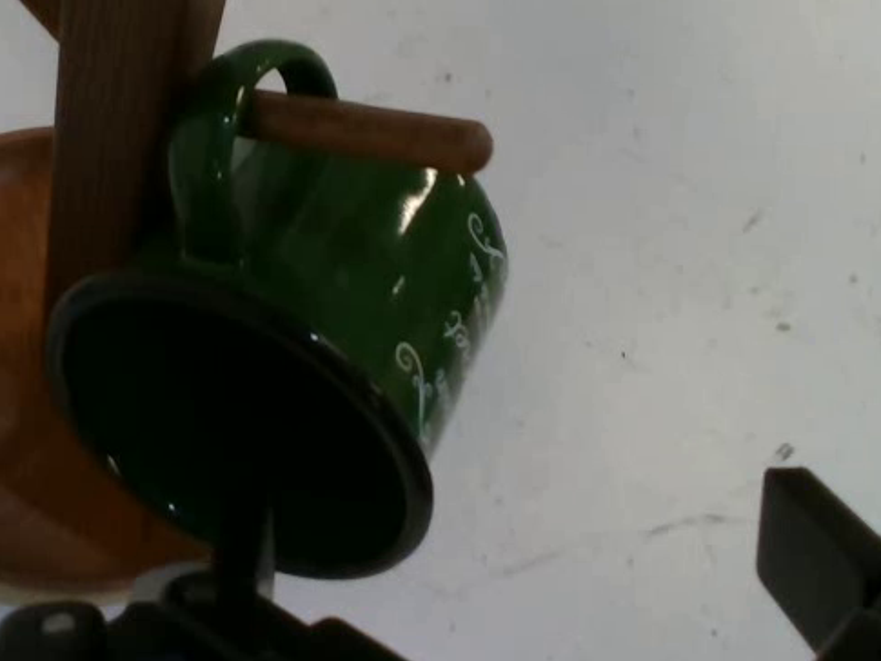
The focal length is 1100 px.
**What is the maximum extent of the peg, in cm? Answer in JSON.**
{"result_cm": 4.6}

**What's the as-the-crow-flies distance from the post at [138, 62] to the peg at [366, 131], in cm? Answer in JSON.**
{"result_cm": 4.3}

